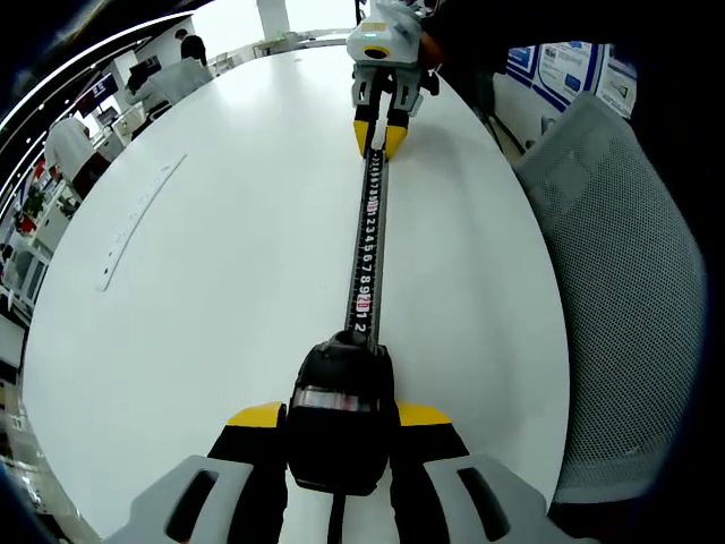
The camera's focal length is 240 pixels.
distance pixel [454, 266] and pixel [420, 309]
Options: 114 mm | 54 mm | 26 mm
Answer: 54 mm
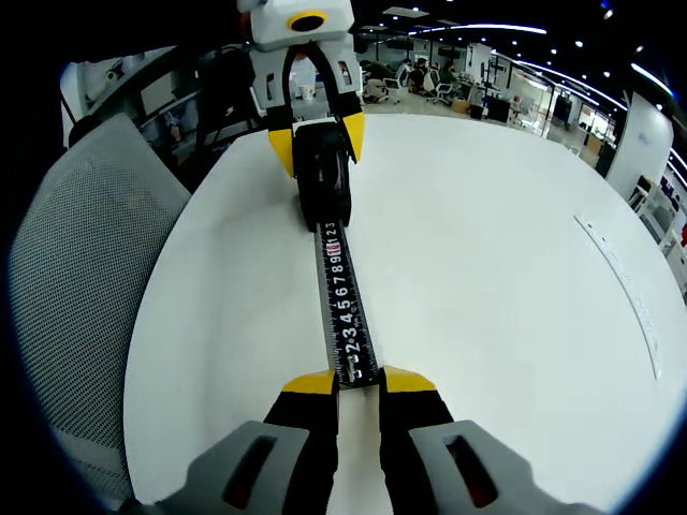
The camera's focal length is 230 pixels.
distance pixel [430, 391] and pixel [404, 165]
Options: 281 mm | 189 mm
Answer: 281 mm
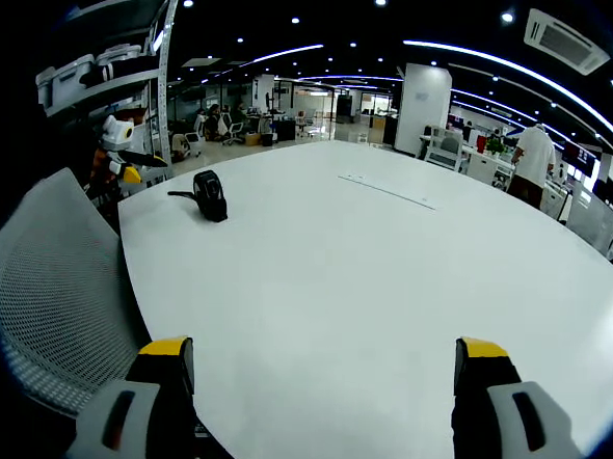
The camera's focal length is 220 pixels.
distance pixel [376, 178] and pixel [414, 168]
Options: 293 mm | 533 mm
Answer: 293 mm
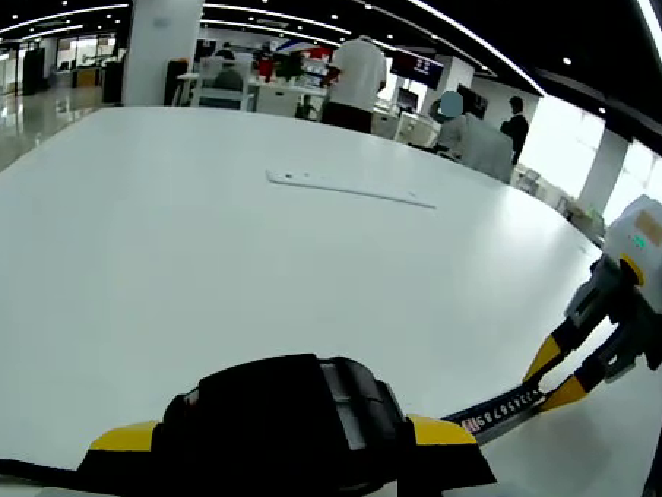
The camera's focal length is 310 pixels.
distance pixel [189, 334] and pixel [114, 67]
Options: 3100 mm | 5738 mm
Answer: 5738 mm
